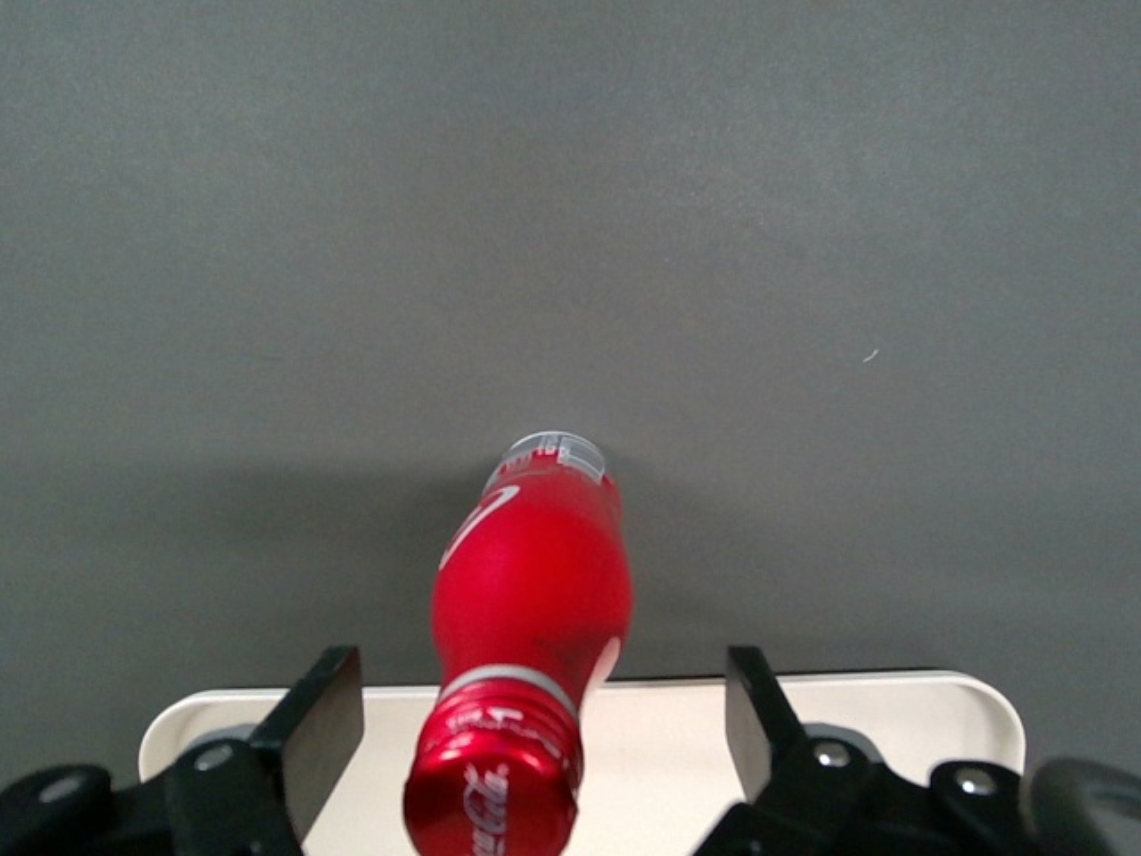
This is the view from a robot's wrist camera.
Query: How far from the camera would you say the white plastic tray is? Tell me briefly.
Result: Roughly 29.9 centimeters.
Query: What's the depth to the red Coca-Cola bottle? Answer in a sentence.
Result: The camera is 13.5 centimeters from the red Coca-Cola bottle.
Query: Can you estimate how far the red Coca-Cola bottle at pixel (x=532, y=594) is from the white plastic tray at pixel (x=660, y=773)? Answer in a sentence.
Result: It comes to 20.6 centimeters.
